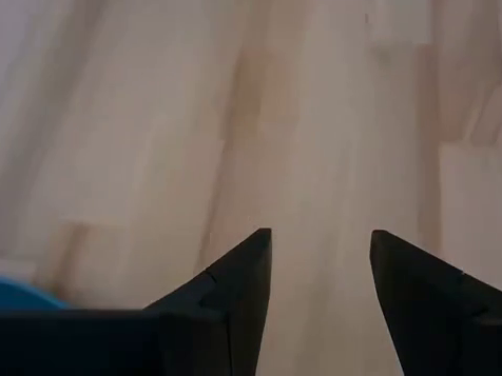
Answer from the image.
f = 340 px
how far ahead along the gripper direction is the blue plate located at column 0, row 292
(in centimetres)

5.1 centimetres.

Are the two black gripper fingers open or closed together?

Open, with a gap between them

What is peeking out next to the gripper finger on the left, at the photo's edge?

A blue object with a curved edge

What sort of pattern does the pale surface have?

It has a patchwork of light and darker brown wood-like strips.

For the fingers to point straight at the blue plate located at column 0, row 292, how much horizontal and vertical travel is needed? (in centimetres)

Left by 16.6 centimetres and down by 5.6 centimetres.

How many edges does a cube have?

Twelve edges

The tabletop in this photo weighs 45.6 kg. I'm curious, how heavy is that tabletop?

The tabletop weighs 45.6 kg.

